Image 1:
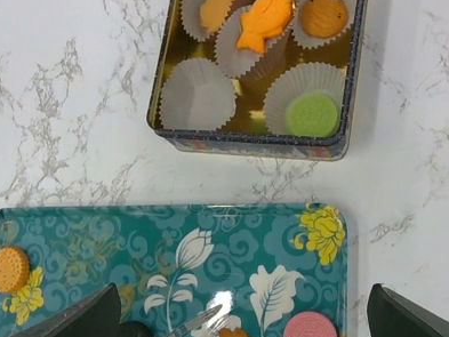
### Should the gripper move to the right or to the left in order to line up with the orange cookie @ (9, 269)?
left

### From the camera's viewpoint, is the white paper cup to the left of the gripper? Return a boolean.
true

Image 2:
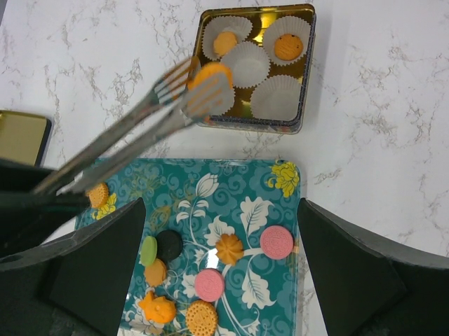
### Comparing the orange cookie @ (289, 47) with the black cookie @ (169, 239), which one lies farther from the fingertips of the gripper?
the orange cookie

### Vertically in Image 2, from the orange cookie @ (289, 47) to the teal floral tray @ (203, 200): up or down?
down

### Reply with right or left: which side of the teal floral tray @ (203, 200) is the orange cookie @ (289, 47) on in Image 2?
right

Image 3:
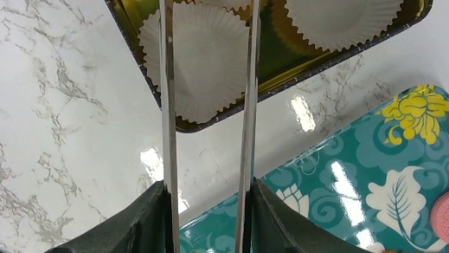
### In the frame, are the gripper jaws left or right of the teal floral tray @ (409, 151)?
left

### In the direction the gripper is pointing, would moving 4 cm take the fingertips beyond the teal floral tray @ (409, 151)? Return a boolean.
false

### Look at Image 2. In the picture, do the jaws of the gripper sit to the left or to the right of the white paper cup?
left

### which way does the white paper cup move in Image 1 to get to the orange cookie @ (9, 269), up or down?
down

